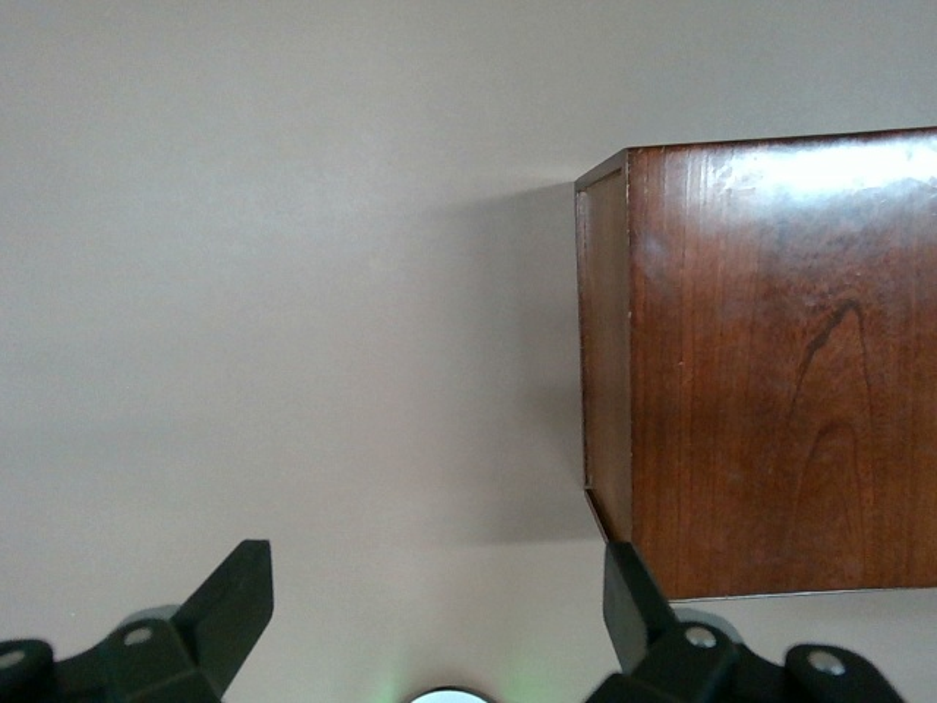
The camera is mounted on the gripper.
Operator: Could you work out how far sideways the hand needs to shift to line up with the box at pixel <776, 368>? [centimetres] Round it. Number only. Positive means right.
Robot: 23
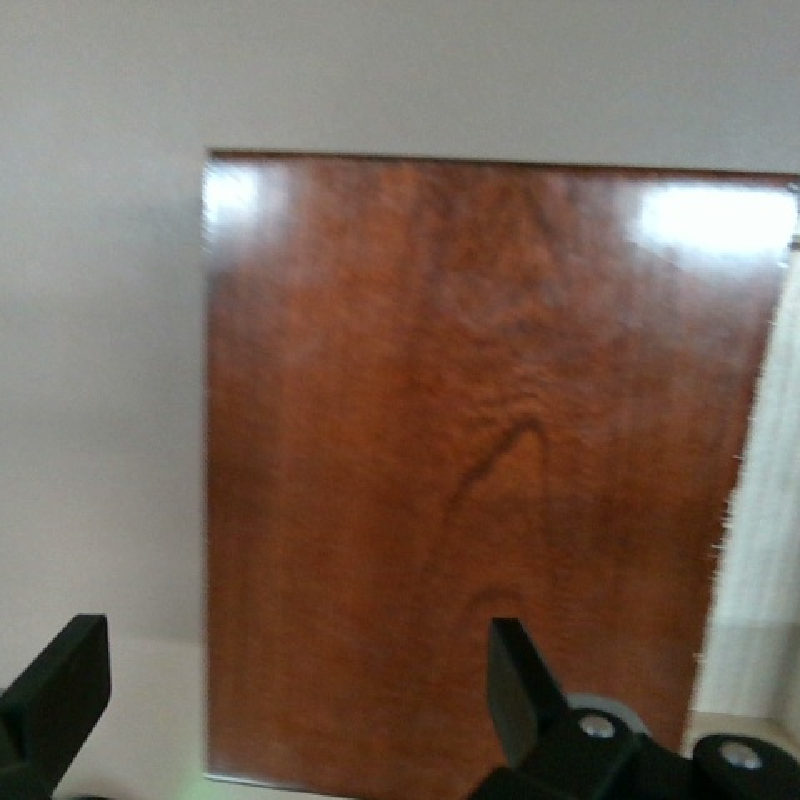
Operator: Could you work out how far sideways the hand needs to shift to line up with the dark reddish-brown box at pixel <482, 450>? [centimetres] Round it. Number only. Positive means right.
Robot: 8
